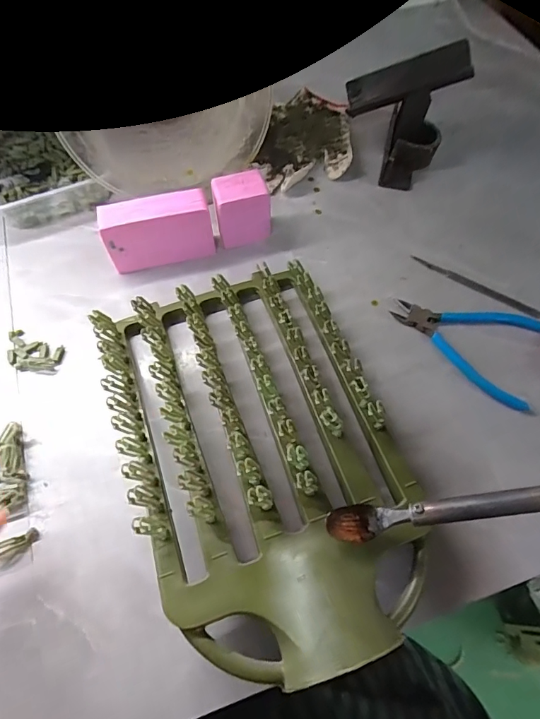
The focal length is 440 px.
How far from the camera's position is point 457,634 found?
0.980 m

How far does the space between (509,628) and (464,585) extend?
0.801 m

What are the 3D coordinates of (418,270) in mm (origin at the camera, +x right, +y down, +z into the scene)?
(165, -98, 491)

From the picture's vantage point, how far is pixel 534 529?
34.7cm

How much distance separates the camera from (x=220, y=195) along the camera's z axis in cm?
44.3

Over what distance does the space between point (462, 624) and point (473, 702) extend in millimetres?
706

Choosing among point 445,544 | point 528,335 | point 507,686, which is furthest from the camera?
point 507,686

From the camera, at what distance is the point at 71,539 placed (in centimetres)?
35.4

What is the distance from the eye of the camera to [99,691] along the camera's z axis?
1.008 ft

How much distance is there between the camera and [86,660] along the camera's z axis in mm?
317

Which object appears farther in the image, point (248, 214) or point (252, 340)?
point (248, 214)

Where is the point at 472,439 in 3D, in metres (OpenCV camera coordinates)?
(0.183, 0.072, 0.401)

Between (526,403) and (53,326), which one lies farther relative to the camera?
(53,326)

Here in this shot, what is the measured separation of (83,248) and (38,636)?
378mm

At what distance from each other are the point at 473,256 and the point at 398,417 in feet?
0.710

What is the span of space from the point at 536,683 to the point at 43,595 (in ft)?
3.418

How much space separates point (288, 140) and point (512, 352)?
14.97 inches

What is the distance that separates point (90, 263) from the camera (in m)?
0.495

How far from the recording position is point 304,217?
526 millimetres

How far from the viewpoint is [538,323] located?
0.450m

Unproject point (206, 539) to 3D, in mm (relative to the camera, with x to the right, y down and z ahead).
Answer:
(-45, 126, 311)

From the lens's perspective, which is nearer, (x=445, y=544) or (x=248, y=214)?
(x=445, y=544)

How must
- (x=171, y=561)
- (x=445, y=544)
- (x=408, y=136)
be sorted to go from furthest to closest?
(x=408, y=136)
(x=445, y=544)
(x=171, y=561)
